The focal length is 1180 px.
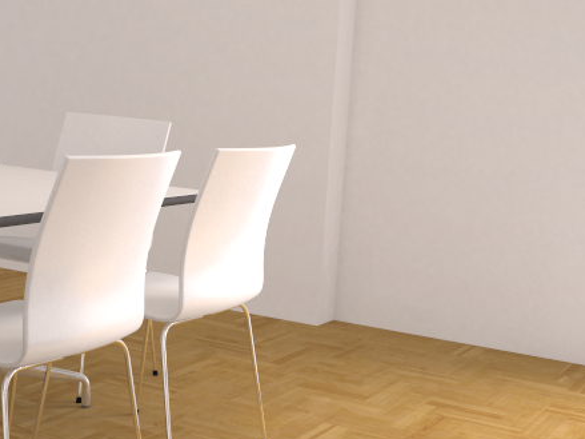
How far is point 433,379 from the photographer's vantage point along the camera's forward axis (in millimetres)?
4692

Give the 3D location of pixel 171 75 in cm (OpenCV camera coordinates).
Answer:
(-59, -70, 572)

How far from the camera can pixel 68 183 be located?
8.36 feet

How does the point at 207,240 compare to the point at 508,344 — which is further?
the point at 508,344

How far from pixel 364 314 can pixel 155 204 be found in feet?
9.12

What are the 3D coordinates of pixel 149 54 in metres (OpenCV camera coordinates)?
(-0.70, -0.81, 5.76)

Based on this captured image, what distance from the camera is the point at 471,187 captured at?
530 cm

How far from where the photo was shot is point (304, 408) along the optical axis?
4135 millimetres

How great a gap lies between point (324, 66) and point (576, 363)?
167 centimetres

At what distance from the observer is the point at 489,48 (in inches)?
205

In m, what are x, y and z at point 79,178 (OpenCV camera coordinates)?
(-0.47, -0.09, 2.56)

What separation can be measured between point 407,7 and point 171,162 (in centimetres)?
274

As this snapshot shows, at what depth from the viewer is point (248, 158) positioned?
126 inches

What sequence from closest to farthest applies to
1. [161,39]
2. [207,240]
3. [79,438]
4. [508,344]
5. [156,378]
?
1. [207,240]
2. [79,438]
3. [156,378]
4. [508,344]
5. [161,39]

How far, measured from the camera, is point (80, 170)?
255 centimetres

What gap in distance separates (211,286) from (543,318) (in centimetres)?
234

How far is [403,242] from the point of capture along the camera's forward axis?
215 inches

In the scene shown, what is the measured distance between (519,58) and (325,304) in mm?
1423

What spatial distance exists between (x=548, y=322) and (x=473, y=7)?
1.40 metres

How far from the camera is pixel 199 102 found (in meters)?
5.66

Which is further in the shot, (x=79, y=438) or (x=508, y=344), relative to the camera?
(x=508, y=344)

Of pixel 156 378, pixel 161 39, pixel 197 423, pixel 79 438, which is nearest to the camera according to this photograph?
pixel 79 438

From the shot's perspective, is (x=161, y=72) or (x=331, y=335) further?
(x=161, y=72)
